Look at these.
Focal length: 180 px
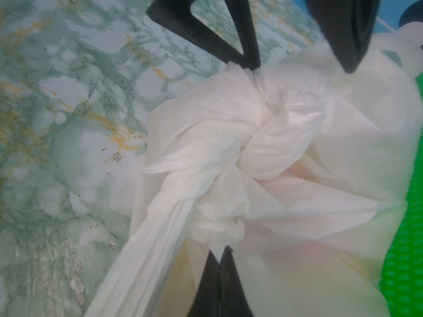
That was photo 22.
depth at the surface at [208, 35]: 10.5 cm
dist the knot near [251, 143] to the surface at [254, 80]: 3.7 cm
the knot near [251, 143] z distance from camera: 10.2 cm
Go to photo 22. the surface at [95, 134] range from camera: 18.6 cm
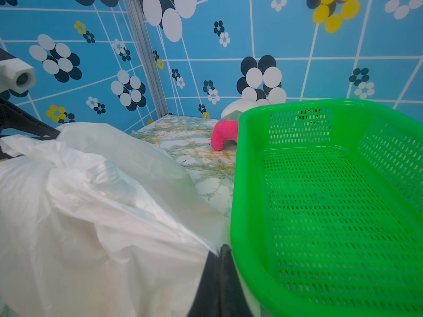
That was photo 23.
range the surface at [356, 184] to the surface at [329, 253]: 14.6 cm
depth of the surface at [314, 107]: 37.1 cm
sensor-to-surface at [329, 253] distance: 21.9 cm
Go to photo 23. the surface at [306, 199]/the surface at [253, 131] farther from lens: The surface at [253, 131]
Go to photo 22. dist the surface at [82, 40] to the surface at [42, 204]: 20.6 cm
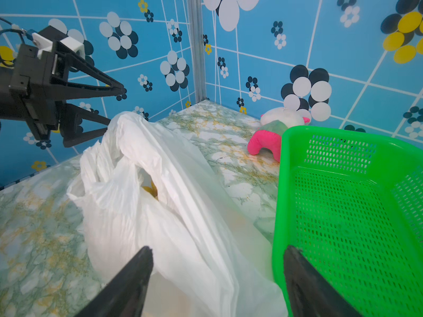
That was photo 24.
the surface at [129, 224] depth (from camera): 14.8 cm
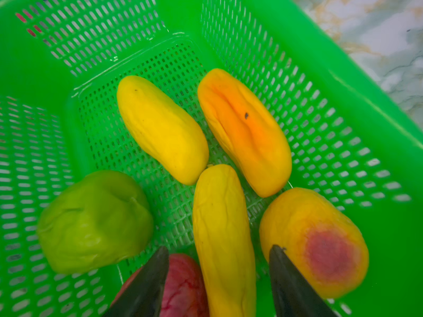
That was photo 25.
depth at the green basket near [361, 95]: 9.5 cm
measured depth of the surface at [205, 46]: 22.7 cm
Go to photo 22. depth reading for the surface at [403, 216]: 14.1 cm
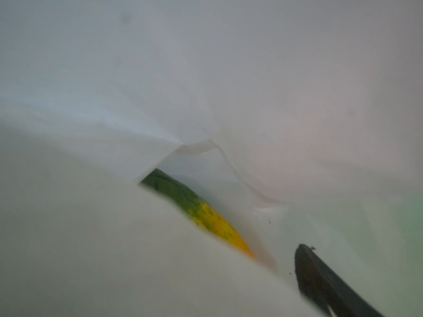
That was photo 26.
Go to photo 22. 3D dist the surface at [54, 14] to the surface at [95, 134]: 19.6 cm
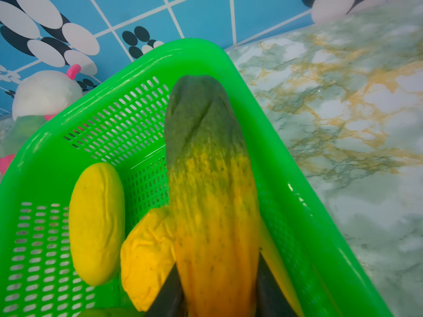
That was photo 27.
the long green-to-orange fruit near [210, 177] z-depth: 6.6 cm
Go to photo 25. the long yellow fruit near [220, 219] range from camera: 13.1 cm
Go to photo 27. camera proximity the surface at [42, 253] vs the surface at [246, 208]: The surface at [246, 208]
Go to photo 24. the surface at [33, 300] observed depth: 27.2 cm
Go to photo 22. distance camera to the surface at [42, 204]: 15.1 cm
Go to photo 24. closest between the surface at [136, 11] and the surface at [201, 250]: The surface at [201, 250]
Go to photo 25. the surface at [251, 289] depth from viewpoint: 12.4 cm
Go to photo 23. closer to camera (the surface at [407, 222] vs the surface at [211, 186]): The surface at [407, 222]
